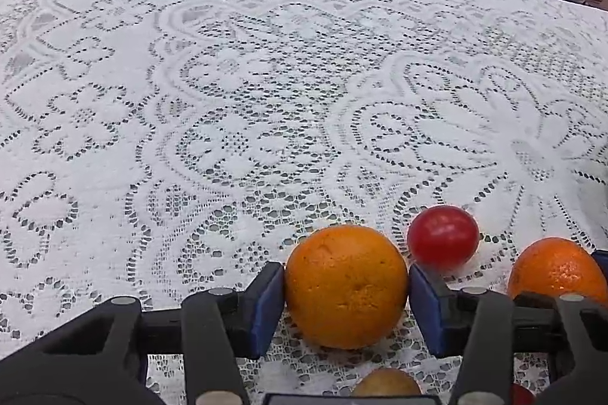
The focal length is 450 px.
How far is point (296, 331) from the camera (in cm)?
16.6
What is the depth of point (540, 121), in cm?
30.9
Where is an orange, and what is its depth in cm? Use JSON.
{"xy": [347, 279], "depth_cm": 13.7}
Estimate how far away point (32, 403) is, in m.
0.05
